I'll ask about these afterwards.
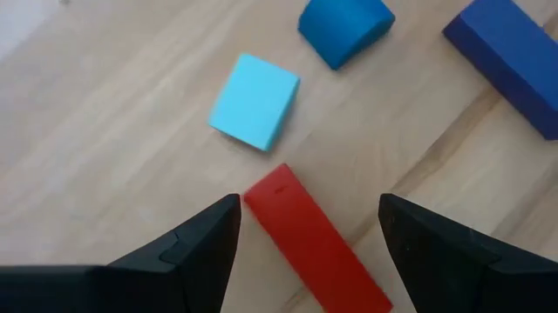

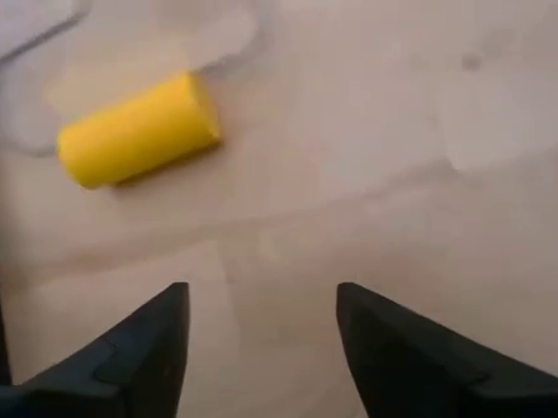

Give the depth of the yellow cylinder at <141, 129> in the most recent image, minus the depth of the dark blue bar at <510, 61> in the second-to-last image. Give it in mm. 35 mm
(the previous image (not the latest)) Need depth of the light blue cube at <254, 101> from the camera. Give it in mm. roughly 121 mm
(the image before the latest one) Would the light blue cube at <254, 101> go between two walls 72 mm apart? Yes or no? yes
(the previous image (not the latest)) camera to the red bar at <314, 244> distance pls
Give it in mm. roughly 116 mm
